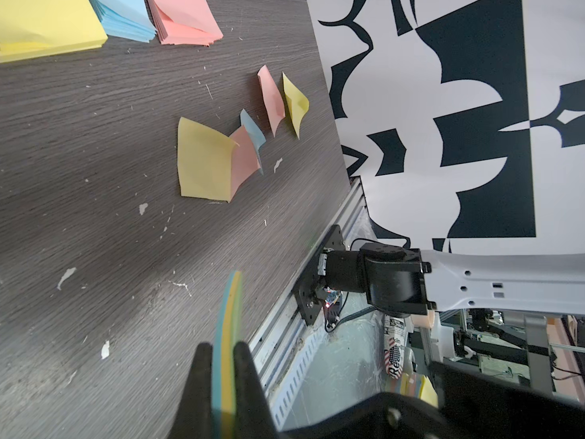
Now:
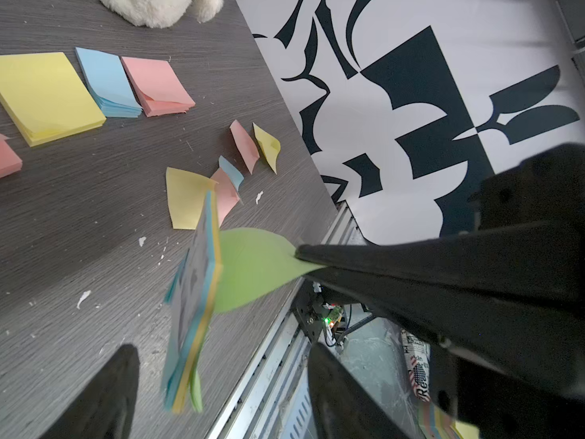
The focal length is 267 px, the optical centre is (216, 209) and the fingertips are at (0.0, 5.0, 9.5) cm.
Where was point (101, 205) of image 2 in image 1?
[94, 158]
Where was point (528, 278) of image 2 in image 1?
out of view
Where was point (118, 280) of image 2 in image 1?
[110, 255]
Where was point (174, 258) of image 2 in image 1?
[178, 231]
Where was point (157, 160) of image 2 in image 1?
[168, 105]
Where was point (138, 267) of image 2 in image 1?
[135, 241]
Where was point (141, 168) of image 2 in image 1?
[149, 114]
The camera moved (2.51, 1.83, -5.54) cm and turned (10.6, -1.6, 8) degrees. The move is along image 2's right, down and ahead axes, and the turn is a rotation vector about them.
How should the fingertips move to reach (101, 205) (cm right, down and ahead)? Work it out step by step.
In image 1: (94, 158)
Lens distortion: small, but non-square pixels can throw off triangulation
Estimated depth: about 26.2 cm
Right of the camera = (x - centre x) * depth / focal length = (101 - 216) * 26.2 / 267 = -11.3 cm
Down from the camera = (y - centre y) * depth / focal length = (205 - 209) * 26.2 / 267 = -0.4 cm
Offset = (right, down, depth) - fingertips = (-11.3, -0.4, 26.2) - (0.0, 5.0, 9.5) = (-11.3, -5.4, 16.7) cm
Is that point where the fingertips would close? no
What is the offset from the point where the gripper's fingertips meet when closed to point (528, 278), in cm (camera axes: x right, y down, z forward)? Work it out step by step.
In image 1: out of view, so can't triangulate
Estimated depth: about 7.6 cm
Right of the camera = (x - centre x) * depth / focal length = (528 - 216) * 7.6 / 267 = 8.9 cm
Down from the camera = (y - centre y) * depth / focal length = (278 - 209) * 7.6 / 267 = 2.0 cm
Offset = (right, down, depth) - fingertips = (8.9, 2.0, 7.6) - (0.0, 5.0, 9.5) = (8.9, -3.0, -1.9) cm
Is that point where the fingertips would close? no
